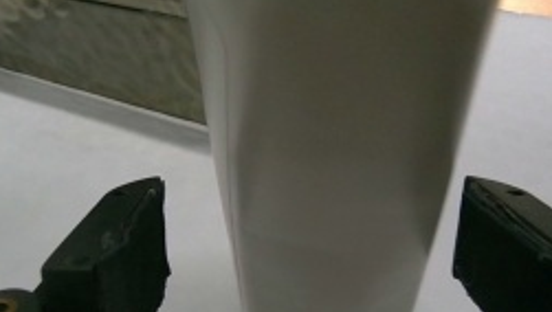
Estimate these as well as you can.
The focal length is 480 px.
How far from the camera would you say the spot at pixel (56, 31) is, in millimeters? 305 mm
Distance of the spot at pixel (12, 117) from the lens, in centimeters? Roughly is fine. 33 cm
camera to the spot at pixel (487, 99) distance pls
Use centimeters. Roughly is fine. 32 cm
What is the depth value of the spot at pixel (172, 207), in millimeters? 265 mm
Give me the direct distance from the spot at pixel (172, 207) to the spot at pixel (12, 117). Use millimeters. 150 mm
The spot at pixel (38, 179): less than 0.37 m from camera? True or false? true
